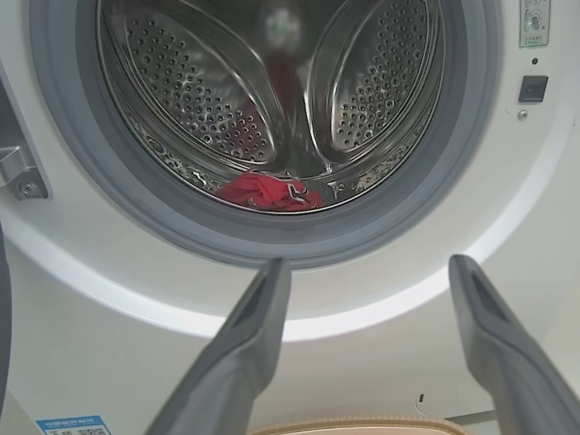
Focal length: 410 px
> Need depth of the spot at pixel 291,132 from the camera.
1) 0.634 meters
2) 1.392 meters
1)
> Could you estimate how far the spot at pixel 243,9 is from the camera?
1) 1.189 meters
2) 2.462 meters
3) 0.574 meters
3)
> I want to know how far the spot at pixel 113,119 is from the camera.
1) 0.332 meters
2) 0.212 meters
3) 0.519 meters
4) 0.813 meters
1)
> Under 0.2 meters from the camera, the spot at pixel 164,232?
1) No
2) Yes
1)
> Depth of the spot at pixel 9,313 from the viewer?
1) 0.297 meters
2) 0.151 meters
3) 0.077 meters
1)
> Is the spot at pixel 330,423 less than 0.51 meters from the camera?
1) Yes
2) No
1)
